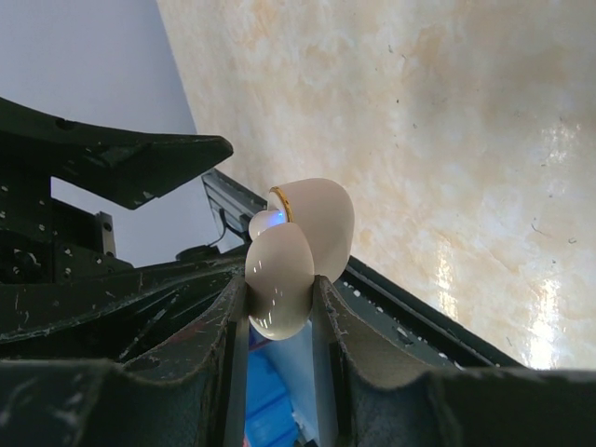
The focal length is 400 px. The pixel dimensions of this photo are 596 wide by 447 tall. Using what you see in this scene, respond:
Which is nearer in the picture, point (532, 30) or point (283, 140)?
point (532, 30)

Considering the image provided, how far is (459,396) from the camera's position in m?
0.033

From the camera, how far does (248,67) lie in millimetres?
414

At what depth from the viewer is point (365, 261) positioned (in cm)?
35.7

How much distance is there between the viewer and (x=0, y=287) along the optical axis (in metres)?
0.136

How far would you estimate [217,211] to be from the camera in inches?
30.89

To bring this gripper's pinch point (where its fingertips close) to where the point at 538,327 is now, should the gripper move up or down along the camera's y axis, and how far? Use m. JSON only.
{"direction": "down", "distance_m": 0.034}

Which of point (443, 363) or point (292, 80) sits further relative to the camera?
point (292, 80)

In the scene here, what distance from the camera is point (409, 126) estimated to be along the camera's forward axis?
243mm

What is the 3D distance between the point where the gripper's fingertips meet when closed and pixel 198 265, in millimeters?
44

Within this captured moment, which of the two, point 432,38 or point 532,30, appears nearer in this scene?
point 532,30

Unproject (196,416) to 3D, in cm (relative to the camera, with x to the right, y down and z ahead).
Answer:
(-1.4, 2.8, 5.7)

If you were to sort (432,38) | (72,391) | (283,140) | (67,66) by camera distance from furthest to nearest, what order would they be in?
(67,66), (283,140), (432,38), (72,391)

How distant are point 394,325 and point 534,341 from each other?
5.48 inches

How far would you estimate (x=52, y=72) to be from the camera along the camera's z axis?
62.9cm

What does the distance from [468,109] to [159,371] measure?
0.192 metres

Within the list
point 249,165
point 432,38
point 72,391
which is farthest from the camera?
point 249,165

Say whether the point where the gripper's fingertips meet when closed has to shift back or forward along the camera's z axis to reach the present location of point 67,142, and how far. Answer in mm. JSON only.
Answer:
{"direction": "forward", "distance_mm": 37}

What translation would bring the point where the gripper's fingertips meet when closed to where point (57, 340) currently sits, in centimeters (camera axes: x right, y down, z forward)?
(-8.9, 2.4, 0.6)

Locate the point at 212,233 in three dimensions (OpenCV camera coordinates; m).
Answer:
(-0.182, 0.021, 0.858)

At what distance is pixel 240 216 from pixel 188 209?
22.7 centimetres

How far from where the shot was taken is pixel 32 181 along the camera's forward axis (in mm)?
190

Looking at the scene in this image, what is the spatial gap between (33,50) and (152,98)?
185 millimetres

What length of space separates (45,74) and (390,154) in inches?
24.12

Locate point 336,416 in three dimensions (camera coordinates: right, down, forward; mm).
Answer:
(8, 39, 80)

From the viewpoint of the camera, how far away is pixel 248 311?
0.421 ft

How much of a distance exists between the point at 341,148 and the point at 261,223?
191mm
